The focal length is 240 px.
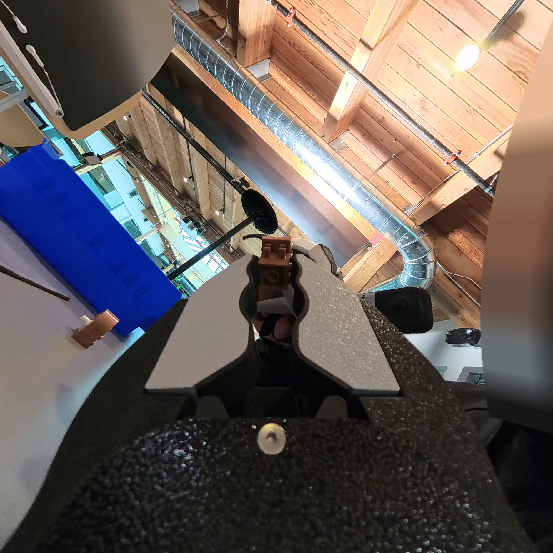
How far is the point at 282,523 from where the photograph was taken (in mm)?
39

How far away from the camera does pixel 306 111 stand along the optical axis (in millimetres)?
2801

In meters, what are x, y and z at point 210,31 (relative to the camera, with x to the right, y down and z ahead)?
(-0.796, -2.939, 2.850)

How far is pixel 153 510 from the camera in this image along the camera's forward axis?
0.04 m

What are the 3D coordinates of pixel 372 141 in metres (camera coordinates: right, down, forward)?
(1.002, -1.414, 2.497)

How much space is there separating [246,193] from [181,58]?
2319 mm

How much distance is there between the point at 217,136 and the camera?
271.8 cm

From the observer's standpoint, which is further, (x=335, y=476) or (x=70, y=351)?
(x=70, y=351)

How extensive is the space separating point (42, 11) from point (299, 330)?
0.66 m

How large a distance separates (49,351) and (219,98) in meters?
3.47

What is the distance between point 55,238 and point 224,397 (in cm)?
39.3

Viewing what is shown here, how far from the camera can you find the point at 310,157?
2.16 m

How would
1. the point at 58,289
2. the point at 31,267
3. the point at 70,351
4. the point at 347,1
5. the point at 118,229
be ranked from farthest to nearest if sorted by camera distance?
the point at 347,1
the point at 118,229
the point at 58,289
the point at 31,267
the point at 70,351

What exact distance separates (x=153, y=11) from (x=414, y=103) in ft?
7.45

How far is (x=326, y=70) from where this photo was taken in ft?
7.86

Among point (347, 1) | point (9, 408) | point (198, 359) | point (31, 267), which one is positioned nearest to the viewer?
point (198, 359)

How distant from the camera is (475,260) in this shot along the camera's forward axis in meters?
2.45

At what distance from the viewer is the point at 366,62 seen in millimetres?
1806

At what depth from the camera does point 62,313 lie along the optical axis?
23.4cm

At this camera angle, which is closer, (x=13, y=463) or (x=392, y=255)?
(x=13, y=463)

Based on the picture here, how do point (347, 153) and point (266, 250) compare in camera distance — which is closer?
point (266, 250)

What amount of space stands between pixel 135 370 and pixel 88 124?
0.69m

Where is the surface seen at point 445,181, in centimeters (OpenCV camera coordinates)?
(154.8, -87.2, 218.4)
